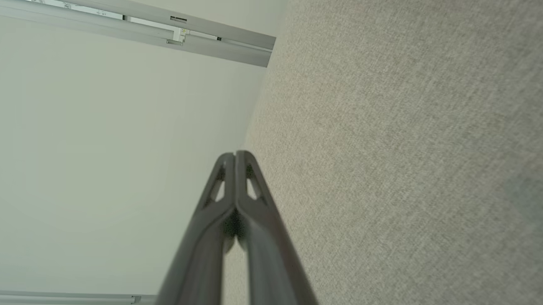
Does the camera see point column 325, row 13 from a shorter distance than point column 20, row 284? Yes or no? -> yes
Roughly how far is point column 20, row 284 from point column 75, row 221 in the actual scene? -> 36.7 cm
How far from the camera would you say point column 492, row 100 is? -> 14.3 cm
Tell me the distance from the camera to point column 163, row 205. -> 90.2 cm
